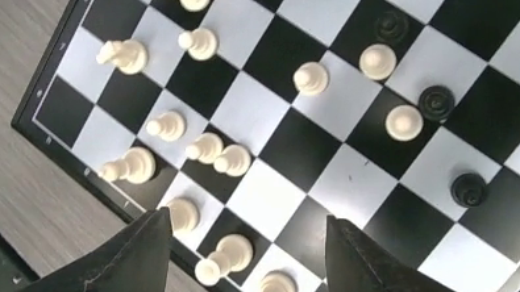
1. If the wrist camera rolled 180 degrees about its lens axis, on which side of the square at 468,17 would the small cream-white plastic pawn at 277,287 appear, right or left?
right
2. For a vector drawn from the square to the white pawn at 231,257 in image coordinates, does its horizontal component point left or right?
left
